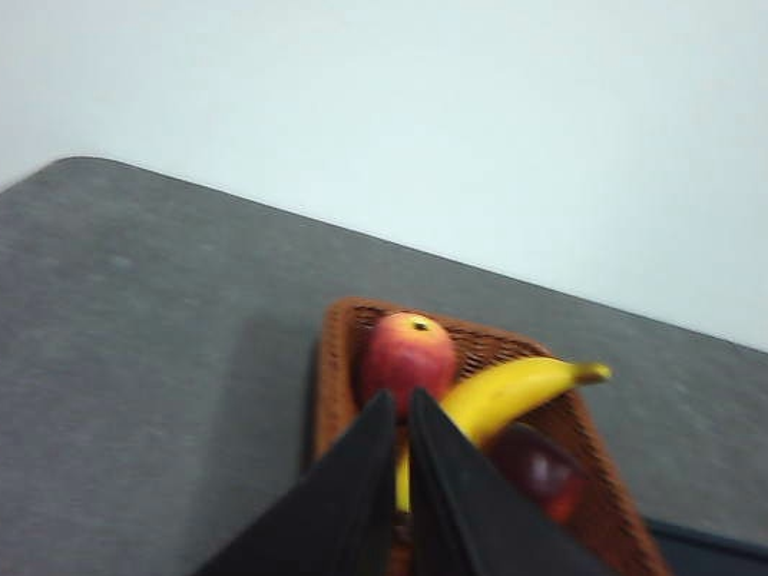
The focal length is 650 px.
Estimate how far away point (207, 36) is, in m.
0.666
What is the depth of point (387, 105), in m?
0.709
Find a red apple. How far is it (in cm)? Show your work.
Pixel: (409, 354)
Endpoints: (367, 347), (450, 385)
Size in the image = √((450 − 367)² + (385 − 347)²) = 91 px
True size ≈ 6.5 cm
Distance = focal length × true size ÷ size in the image = 650 × 6.5 ÷ 91 = 46.4 cm
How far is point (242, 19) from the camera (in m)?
0.660
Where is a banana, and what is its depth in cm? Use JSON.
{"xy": [485, 401], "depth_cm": 44.7}
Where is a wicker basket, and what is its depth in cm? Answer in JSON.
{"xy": [606, 522], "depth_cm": 39.0}
